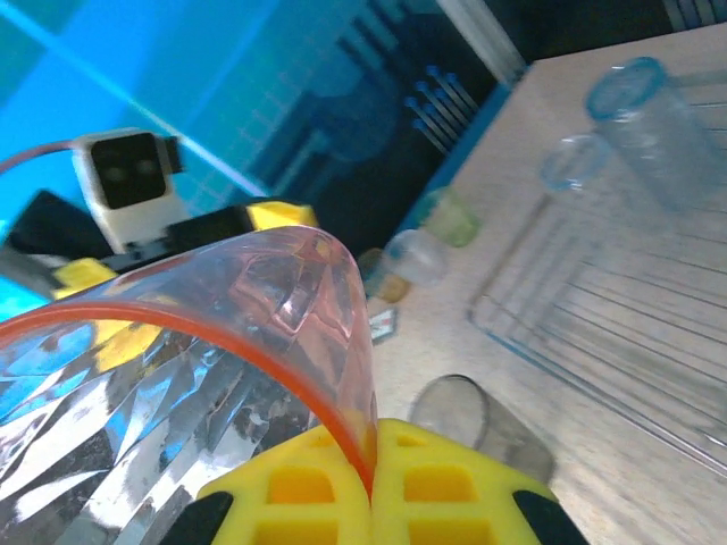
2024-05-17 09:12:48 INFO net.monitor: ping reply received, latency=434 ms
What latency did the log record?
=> 434 ms
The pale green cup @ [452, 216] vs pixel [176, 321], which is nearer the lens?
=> Pixel [176, 321].
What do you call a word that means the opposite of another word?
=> An antonym
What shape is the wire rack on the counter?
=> It looks like a rectangle made of thin parallel wires.
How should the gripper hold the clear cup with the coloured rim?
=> Gently, without squeezing hard
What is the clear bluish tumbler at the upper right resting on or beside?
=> The metal wire rack
